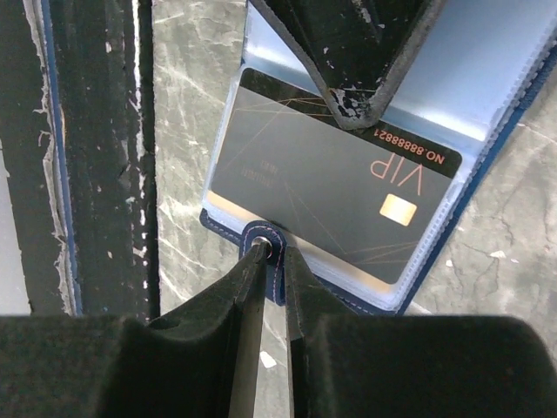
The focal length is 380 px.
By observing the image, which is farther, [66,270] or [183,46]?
[66,270]

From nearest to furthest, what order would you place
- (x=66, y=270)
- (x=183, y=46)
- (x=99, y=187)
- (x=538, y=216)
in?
1. (x=538, y=216)
2. (x=183, y=46)
3. (x=99, y=187)
4. (x=66, y=270)

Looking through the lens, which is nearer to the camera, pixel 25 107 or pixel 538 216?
pixel 538 216

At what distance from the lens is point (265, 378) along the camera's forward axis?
0.21 metres

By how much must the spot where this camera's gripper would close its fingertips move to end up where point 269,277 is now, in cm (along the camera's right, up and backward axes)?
(-0.2, -0.9, -0.3)

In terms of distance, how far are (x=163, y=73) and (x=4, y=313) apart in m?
0.25

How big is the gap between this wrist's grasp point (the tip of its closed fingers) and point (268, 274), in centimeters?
0.9

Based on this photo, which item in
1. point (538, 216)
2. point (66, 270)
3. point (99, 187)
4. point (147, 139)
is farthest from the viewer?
point (66, 270)

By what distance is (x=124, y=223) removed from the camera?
0.722ft

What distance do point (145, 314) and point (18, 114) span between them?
0.14 m

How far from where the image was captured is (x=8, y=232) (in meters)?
0.27

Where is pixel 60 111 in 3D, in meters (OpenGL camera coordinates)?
(-0.124, 0.056, -0.216)

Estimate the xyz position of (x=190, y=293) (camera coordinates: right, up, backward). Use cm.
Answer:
(-4.9, -4.7, -21.3)

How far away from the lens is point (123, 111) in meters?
0.20

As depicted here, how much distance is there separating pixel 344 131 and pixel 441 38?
42mm

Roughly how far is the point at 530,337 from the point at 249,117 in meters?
0.12

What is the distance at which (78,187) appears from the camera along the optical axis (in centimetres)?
22.9

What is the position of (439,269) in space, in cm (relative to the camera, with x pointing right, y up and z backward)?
(6.4, -2.4, -14.9)

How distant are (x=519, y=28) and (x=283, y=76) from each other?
0.07 meters

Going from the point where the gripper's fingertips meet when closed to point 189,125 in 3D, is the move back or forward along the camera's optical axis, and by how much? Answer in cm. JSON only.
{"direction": "forward", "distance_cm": 3.3}

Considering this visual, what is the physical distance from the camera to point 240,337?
0.08 metres

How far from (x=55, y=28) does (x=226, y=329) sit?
20.7cm

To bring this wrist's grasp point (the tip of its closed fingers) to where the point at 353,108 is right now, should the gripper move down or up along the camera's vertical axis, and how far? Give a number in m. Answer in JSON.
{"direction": "up", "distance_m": 0.050}

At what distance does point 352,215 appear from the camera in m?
0.14

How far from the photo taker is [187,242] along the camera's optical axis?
20.4cm

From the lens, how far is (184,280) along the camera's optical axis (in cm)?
21.2

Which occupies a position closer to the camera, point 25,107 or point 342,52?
point 342,52
